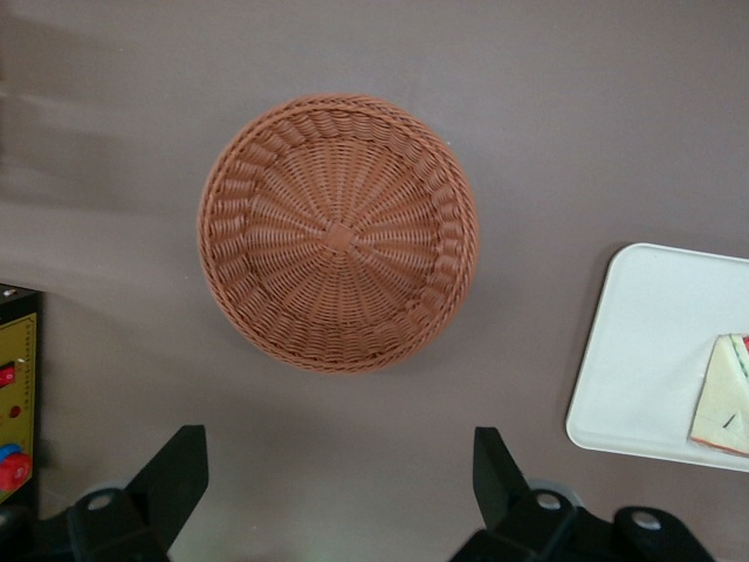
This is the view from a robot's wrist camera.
For alignment with the whole basket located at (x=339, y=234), how should the TCP move across and up or down in its own frame? (in inches) Leave out the unit. Use signs: + is right and up.
Answer: (-1.1, 2.1)
Tell me how much farther the gripper must advance to line up with the whole basket. (in inches) Leave out the unit.
Answer: 14.2
